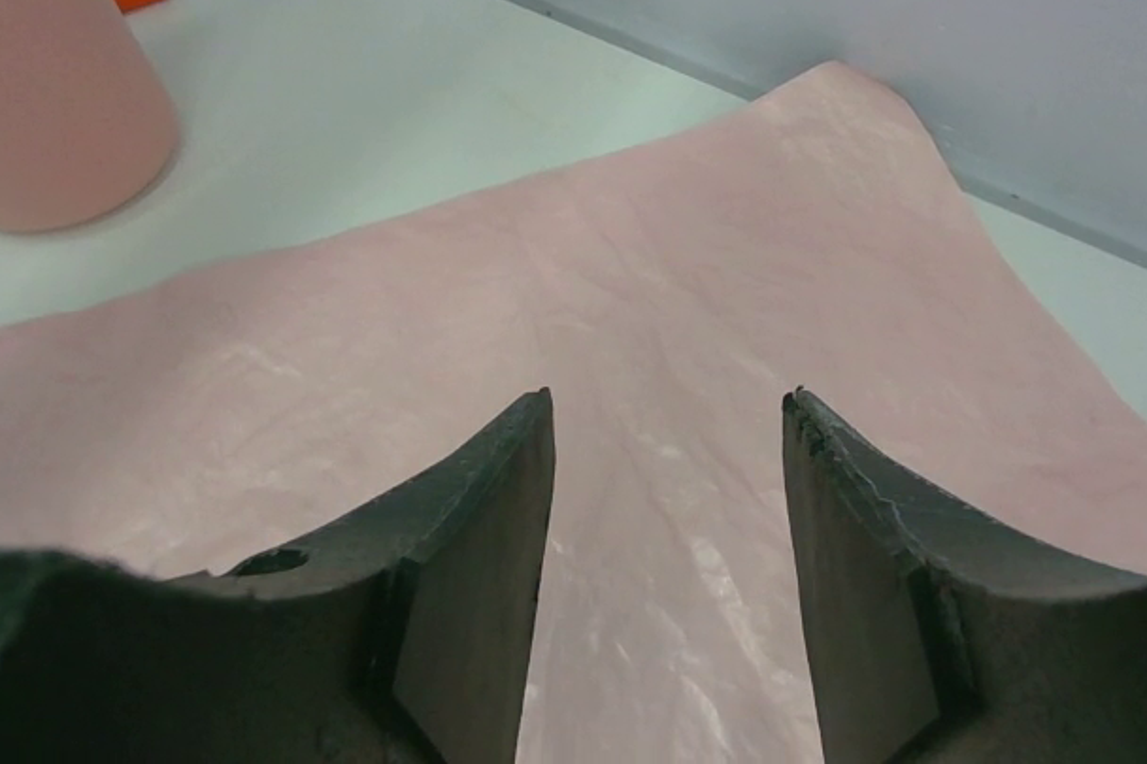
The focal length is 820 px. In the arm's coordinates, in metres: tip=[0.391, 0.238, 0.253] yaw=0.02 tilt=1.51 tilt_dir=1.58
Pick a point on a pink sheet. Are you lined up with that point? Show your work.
Pink sheet: pixel (748, 259)
Spot straight below the gripper: (589, 680)
Offset right in the image: about 0.079 m
Offset up in the image: about 0.230 m
Image right, in the arm's axes = (cos(yaw), sin(yaw)) = (cos(0.02), sin(0.02)) = (1.000, 0.020)
Image up, in the arm's axes = (-sin(yaw), cos(yaw)) = (-0.020, 1.000)
Move = offset right * image right + offset up * image up = 0.079 * (1.000, 0.020) + 0.230 * (-0.020, 1.000) = (0.074, 0.232) m
Goal = tip + move = (0.391, 0.238) + (0.074, 0.232) = (0.465, 0.470) m
Distance to move = sqrt(0.074^2 + 0.232^2) = 0.244 m
Lined up (within 0.02 m)? 0.244 >= 0.02, so no
